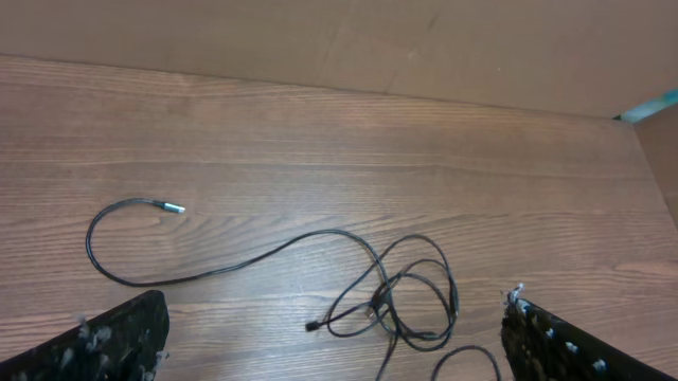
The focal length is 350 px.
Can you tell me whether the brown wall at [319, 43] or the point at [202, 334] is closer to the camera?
point at [202, 334]
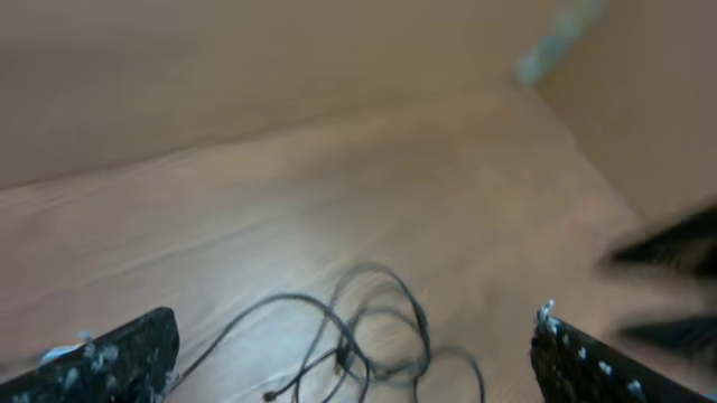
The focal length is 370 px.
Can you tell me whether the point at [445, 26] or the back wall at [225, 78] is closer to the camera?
back wall at [225, 78]
